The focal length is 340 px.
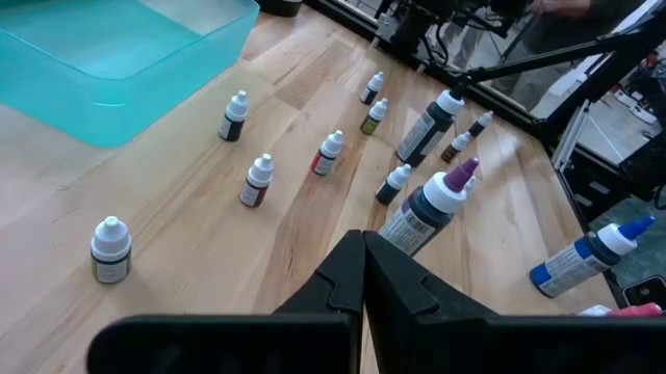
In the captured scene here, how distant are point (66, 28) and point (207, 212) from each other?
0.812ft

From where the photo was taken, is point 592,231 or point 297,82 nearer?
point 297,82

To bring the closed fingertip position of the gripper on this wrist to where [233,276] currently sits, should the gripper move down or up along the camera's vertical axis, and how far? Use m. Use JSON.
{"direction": "down", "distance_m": 0.038}

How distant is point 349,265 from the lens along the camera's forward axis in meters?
0.078

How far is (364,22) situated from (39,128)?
61.2 centimetres

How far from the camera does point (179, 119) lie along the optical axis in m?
0.302

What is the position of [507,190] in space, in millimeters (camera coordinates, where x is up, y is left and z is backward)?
(0, -247, -484)

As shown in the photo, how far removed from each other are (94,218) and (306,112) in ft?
0.815

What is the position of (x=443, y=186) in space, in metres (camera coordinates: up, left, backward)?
(0.003, -0.073, -0.227)

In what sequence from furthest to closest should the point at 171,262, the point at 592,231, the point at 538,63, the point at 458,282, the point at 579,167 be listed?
1. the point at 579,167
2. the point at 538,63
3. the point at 592,231
4. the point at 458,282
5. the point at 171,262

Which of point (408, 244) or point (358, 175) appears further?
point (358, 175)

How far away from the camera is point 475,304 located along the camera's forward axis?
62mm

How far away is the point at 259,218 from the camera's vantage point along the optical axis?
0.265 meters

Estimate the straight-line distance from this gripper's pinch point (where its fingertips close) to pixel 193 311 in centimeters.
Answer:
14.0

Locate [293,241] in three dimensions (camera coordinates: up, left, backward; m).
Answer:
(-0.040, 0.033, -0.264)

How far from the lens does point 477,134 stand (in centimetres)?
55.6

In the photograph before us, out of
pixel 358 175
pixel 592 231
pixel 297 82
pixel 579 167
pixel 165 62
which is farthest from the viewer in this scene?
pixel 579 167

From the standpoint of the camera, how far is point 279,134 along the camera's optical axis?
0.350 metres

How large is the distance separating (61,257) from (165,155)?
0.347ft

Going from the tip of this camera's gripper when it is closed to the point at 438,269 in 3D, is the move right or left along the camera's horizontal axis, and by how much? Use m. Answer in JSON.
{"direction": "right", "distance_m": 0.085}

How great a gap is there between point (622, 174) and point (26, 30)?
2.948ft

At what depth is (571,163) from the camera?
65.1 centimetres

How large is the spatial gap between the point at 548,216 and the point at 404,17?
0.443 metres

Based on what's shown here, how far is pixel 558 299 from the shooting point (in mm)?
358

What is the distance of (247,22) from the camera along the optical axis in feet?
1.192

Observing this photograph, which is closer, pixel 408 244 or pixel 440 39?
pixel 408 244

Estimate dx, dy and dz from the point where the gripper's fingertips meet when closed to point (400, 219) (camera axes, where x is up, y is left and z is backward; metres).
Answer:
(-0.003, -0.038, -0.141)
